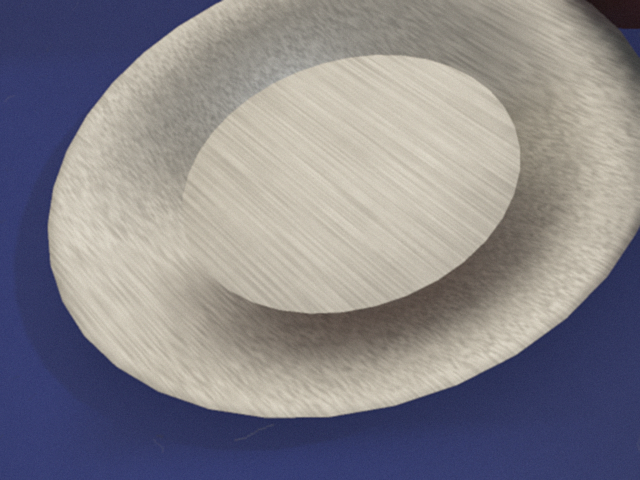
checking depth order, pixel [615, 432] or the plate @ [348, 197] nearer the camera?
pixel [615, 432]
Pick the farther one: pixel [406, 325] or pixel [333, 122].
pixel [333, 122]
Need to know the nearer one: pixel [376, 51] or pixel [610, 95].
pixel [610, 95]
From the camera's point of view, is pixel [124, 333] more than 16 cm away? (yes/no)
yes
